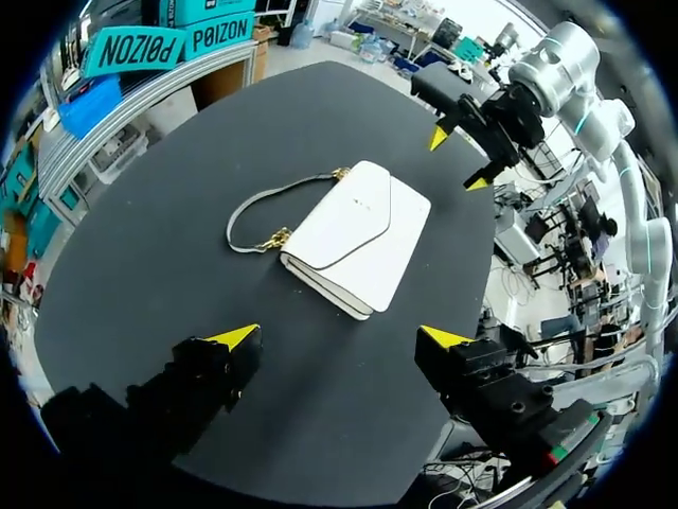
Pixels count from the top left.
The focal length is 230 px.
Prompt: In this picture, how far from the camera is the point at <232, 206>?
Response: 29.1 centimetres.

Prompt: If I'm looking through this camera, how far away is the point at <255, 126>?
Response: 36.1 centimetres.

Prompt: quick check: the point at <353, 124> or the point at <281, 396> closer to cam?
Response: The point at <281, 396>.

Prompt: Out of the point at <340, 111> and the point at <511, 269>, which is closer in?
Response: The point at <340, 111>.

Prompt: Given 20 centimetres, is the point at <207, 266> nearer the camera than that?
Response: No.

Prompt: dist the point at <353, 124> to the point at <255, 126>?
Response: 21.2 centimetres.

